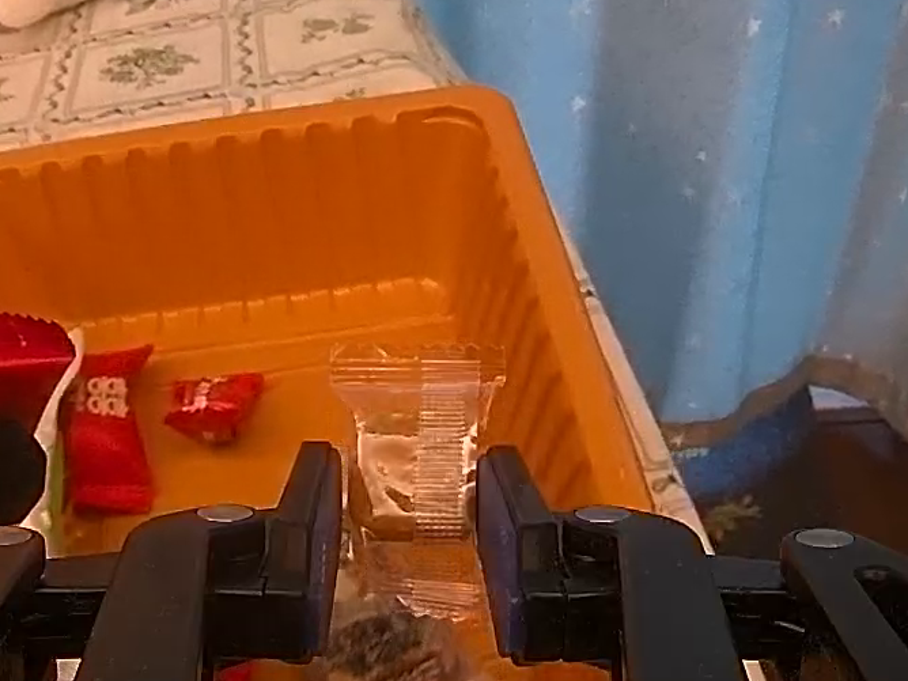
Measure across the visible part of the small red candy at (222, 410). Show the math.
True span ≈ 2.8 cm
Endpoints: (166, 410), (254, 410)
Span in the image = 254 - 166 = 88 px
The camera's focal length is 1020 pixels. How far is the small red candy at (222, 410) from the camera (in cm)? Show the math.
Distance = focal length · true span / span in the image = 1020 · 2.8 / 88 = 32.5 cm
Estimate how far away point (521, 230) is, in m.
0.298
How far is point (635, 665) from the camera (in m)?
0.069
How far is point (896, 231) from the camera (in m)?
1.021
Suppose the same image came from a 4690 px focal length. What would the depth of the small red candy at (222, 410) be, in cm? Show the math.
Distance = focal length · true span / span in the image = 4690 · 2.8 / 88 = 149.2 cm
